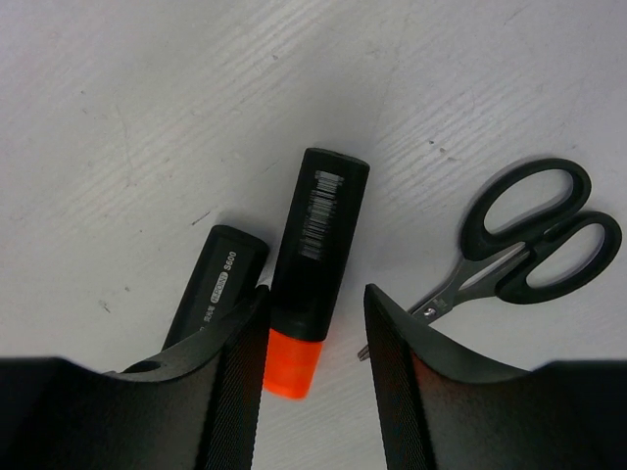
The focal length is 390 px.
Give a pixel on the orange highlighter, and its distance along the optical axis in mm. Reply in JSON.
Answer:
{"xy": [312, 245], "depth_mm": 140}

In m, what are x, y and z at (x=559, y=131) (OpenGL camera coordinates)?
(0.087, 0.040, -0.138)

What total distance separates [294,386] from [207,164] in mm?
94

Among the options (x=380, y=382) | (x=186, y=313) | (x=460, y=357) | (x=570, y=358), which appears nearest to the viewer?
(x=460, y=357)

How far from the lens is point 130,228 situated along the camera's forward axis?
0.154 metres

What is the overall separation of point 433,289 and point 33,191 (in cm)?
16.5

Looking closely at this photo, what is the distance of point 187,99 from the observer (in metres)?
0.135

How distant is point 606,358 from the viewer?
0.177 metres

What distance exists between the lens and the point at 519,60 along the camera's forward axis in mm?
130

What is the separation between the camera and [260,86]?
0.133 meters

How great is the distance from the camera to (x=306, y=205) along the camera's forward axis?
5.43 inches

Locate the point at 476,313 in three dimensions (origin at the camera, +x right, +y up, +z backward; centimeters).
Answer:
(6.8, -3.2, -16.8)

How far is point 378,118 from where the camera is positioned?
0.137m

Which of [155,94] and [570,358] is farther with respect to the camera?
[570,358]

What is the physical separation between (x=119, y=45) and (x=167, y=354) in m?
0.107

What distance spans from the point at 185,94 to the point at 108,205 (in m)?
0.054

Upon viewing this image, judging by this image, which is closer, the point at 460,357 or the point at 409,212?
the point at 460,357

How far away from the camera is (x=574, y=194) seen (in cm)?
14.3
